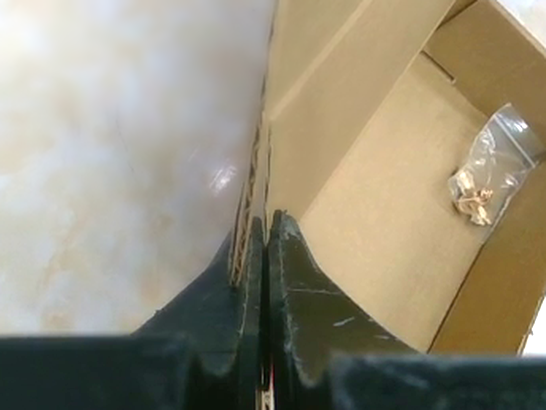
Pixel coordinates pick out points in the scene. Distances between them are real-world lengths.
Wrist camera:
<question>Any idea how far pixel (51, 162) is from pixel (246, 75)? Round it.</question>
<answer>As the crow flies, pixel (51, 162) to pixel (246, 75) is 10 cm.</answer>
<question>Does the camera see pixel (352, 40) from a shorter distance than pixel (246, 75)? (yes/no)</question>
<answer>Yes</answer>
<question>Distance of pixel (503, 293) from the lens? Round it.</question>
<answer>The distance from the camera to pixel (503, 293) is 28 cm.</answer>
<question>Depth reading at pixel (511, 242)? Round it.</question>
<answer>The camera sees pixel (511, 242) at a depth of 29 cm.</answer>
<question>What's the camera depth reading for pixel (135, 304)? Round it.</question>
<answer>Pixel (135, 304) sits 27 cm from the camera.</answer>
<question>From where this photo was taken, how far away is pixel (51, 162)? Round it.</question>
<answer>Looking through the camera, pixel (51, 162) is about 27 cm away.</answer>
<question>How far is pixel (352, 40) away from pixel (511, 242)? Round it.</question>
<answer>Measured in 3D, the distance from pixel (352, 40) to pixel (511, 242) is 19 cm.</answer>
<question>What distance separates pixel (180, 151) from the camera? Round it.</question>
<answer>Measured from the camera, pixel (180, 151) is 29 cm away.</answer>
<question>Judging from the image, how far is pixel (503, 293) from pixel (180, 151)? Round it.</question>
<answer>The segment joining pixel (503, 293) and pixel (180, 151) has a length of 16 cm.</answer>
